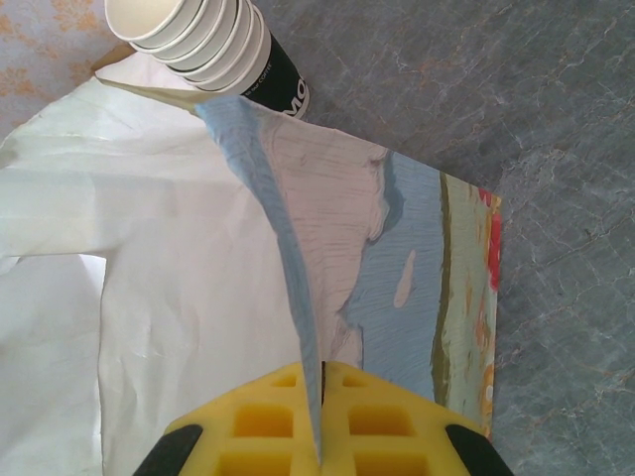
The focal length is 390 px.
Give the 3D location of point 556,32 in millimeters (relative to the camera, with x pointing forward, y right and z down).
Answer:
(326, 199, -172)

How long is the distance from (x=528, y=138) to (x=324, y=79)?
21.5 cm

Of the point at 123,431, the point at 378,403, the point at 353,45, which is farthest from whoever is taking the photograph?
the point at 353,45

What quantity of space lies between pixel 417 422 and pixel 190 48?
0.983 ft

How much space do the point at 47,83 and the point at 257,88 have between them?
1.317 feet

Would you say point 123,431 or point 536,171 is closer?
point 123,431

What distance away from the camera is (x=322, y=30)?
0.433 meters

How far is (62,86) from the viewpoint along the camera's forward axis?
564mm

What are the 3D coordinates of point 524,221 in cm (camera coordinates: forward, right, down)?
(31.4, 16.5, -1.1)

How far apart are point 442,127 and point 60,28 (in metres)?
0.497

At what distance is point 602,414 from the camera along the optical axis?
273mm

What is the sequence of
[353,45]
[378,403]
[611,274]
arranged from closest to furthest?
[378,403] → [611,274] → [353,45]

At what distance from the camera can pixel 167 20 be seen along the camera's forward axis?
0.842 feet

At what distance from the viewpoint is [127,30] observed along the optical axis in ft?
0.902

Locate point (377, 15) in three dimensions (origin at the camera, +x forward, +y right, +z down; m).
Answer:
(0.405, 0.059, -0.231)

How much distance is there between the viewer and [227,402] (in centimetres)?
7.2

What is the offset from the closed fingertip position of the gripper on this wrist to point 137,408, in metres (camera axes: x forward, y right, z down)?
(0.126, -0.106, 0.064)

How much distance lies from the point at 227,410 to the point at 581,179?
329 mm

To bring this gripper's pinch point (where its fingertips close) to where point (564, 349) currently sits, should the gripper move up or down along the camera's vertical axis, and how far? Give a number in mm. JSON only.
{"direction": "down", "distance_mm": 51}

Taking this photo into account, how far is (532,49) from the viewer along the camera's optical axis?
13.07 inches

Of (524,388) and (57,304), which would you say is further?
(524,388)

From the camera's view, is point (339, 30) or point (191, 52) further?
point (339, 30)

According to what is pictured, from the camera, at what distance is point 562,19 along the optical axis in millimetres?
325

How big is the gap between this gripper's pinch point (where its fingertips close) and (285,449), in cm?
3.6

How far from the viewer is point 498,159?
330 millimetres

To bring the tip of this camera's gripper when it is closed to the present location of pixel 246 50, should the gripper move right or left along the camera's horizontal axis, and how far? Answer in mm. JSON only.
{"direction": "left", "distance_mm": 61}

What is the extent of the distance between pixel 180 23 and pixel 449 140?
0.238 m
